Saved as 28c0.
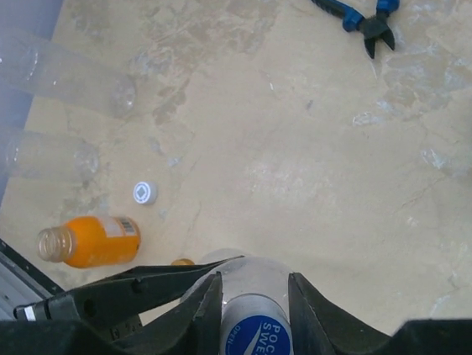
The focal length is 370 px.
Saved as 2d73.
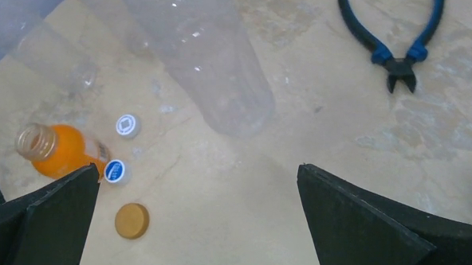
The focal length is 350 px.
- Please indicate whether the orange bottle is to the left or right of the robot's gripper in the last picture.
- Left
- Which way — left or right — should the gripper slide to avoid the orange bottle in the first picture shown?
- Right
